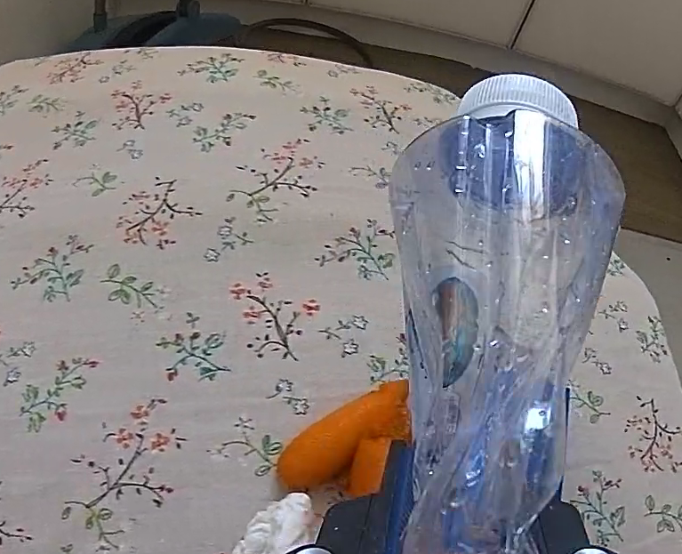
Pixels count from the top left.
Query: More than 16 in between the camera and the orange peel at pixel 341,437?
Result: No.
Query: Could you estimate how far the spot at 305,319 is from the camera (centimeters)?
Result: 32.8 cm.
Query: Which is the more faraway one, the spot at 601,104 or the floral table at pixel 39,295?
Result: The spot at 601,104.
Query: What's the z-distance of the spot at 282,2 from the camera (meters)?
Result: 0.956 m.
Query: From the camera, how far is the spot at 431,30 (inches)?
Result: 39.2 in.
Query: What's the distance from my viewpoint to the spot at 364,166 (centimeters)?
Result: 40.9 cm.
